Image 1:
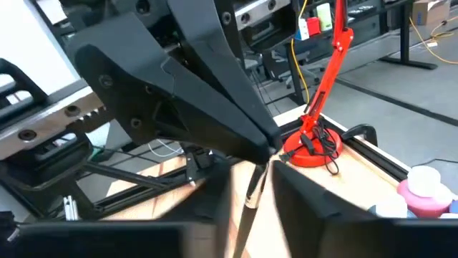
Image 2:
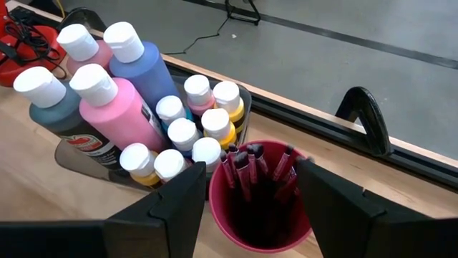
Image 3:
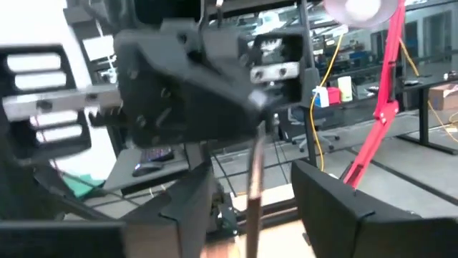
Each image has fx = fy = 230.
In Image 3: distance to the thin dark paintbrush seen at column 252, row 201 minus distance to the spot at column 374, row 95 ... -2122 millimetres
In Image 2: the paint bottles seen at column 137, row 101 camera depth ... 208 millimetres
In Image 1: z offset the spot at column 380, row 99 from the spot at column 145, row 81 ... 2237 millimetres
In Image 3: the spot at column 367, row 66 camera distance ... 3685 millimetres
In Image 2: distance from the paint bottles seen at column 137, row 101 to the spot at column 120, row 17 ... 2228 millimetres
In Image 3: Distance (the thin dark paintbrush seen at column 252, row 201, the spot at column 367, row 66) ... 4315 millimetres
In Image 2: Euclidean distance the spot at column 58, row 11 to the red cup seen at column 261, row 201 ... 2702 millimetres
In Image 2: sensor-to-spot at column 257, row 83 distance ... 1465 millimetres
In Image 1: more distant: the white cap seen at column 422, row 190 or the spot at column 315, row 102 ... the spot at column 315, row 102
